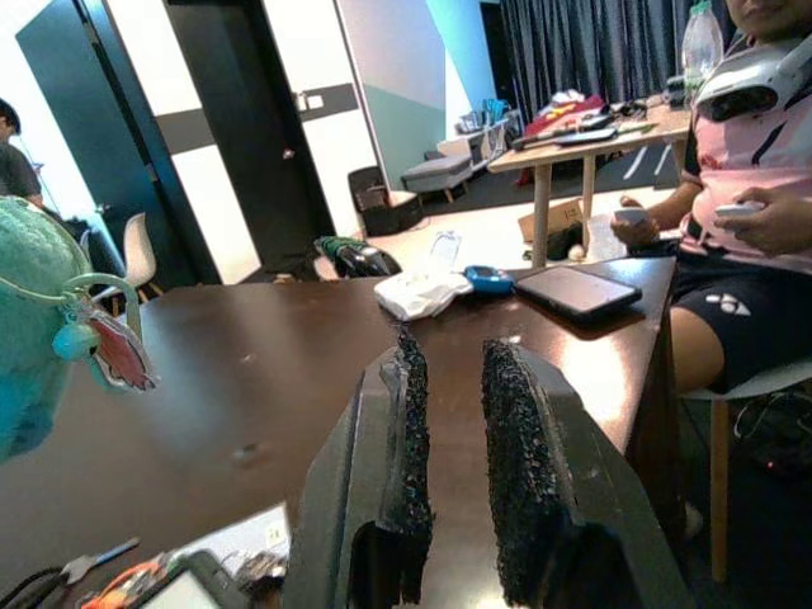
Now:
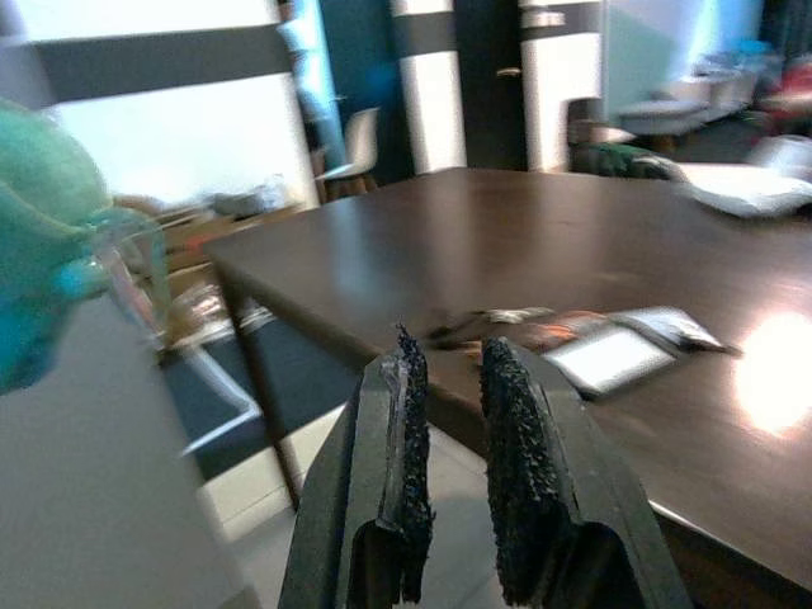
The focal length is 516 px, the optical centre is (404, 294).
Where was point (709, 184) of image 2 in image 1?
[392, 285]
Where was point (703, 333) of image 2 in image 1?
hidden
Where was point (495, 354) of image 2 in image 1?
on the gripper
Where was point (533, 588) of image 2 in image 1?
on the gripper
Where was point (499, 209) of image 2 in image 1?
[212, 341]
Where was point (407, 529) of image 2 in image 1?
on the gripper
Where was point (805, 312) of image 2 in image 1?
hidden
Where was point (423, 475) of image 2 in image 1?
on the gripper
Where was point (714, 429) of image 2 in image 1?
out of view
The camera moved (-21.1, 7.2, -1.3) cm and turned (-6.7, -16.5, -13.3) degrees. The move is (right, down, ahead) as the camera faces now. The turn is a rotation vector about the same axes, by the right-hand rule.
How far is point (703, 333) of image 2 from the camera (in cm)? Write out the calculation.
In image 1: hidden, so can't triangulate
Depth by eye ≈ 38.8 cm
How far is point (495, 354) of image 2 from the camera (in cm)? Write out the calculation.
In image 1: it moves with the camera, so can't triangulate
Depth by eye ≈ 10.4 cm
